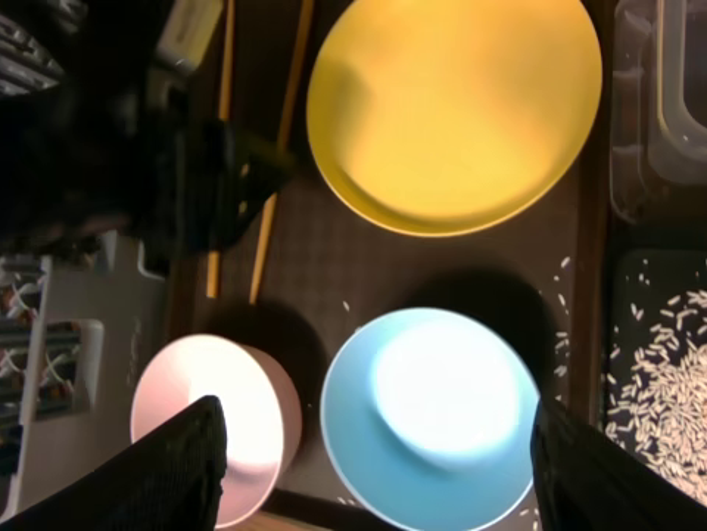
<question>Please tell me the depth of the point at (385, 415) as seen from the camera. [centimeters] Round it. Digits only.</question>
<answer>31</answer>
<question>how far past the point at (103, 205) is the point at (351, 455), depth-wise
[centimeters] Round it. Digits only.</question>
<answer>6</answer>
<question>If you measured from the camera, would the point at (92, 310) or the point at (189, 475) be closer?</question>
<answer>point at (189, 475)</answer>
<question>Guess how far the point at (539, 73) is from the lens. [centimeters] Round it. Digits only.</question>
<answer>29</answer>
